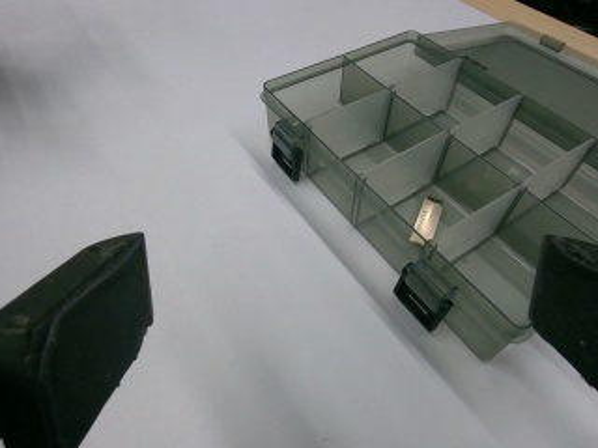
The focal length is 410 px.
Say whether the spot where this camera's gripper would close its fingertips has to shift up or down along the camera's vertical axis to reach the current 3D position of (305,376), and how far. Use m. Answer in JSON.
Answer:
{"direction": "down", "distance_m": 0.060}

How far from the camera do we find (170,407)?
6.80 inches

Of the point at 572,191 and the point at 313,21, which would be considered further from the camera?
the point at 313,21

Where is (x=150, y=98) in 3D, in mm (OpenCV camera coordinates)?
(-113, -96, 309)

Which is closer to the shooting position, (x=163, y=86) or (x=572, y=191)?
(x=572, y=191)

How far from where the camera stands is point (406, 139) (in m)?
0.252

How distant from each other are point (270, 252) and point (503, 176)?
0.127 metres

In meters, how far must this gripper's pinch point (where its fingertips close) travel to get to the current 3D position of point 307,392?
0.092

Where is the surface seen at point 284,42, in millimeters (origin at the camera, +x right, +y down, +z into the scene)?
(-12, -162, 361)

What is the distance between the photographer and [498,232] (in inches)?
8.77

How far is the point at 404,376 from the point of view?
0.594 feet

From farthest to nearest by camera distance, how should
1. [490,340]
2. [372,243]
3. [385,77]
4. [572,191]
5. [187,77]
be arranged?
[187,77], [385,77], [572,191], [372,243], [490,340]

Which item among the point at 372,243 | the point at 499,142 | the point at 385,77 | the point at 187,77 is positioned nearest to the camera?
the point at 372,243

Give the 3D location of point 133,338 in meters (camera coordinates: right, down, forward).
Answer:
(-0.033, 0.023, 0.082)

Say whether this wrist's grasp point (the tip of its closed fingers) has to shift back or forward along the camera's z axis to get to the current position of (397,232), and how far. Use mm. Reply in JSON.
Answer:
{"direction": "forward", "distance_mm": 80}

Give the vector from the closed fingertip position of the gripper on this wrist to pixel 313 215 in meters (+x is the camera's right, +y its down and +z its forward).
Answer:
(-0.002, -0.013, 0.126)

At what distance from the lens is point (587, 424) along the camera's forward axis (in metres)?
0.168

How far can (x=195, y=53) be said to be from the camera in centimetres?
35.0

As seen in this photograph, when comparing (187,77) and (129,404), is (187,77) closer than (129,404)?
No

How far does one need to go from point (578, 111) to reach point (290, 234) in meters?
0.239

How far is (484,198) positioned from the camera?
0.221 metres

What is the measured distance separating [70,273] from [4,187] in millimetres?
233

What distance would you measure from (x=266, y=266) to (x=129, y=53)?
250mm

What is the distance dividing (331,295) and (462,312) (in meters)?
0.063

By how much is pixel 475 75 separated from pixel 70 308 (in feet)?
0.907

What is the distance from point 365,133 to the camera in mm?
259

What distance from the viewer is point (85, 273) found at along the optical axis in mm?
70
